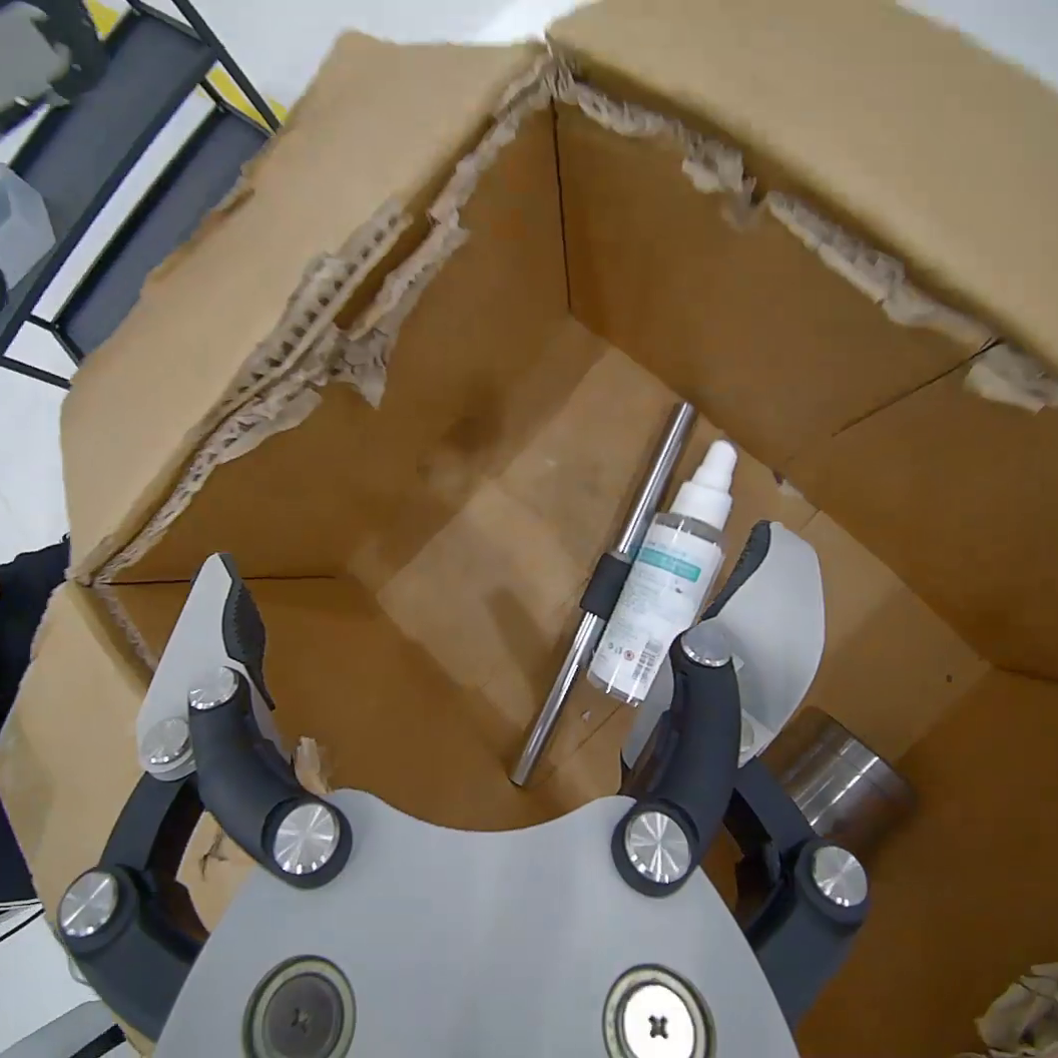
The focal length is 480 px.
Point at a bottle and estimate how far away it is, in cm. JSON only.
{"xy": [680, 556], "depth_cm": 20.8}
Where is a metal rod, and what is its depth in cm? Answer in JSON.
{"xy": [649, 497], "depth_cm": 26.7}
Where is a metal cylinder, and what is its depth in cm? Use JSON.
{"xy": [841, 783], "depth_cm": 19.6}
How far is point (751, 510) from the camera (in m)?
0.26
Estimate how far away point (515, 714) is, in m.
0.27
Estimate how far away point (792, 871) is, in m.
0.07
